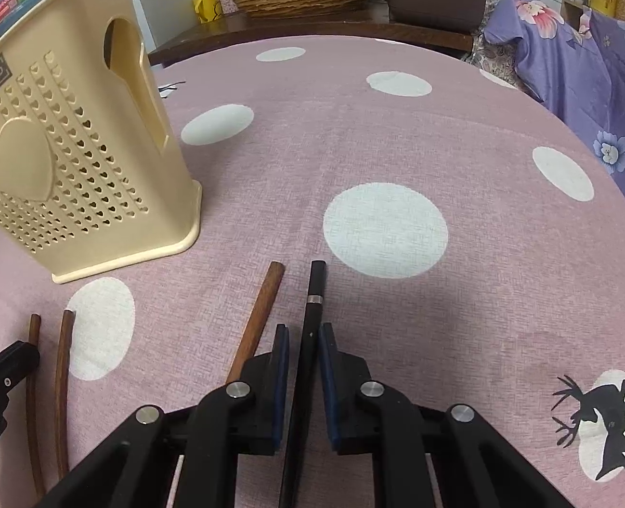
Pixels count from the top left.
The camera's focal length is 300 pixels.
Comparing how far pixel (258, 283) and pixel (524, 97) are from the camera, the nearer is pixel (258, 283).
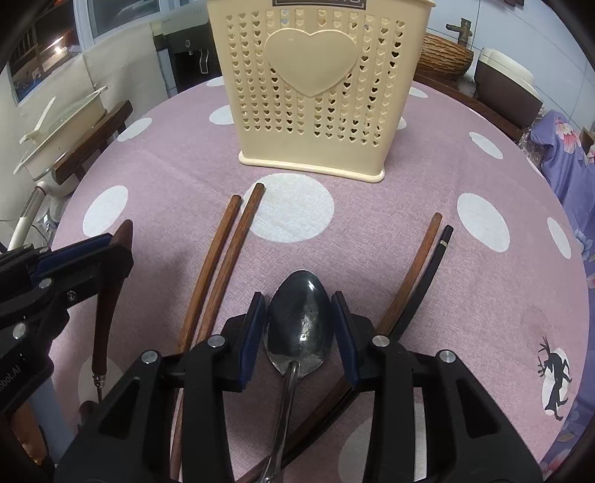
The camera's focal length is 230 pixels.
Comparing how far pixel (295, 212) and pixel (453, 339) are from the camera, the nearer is pixel (453, 339).
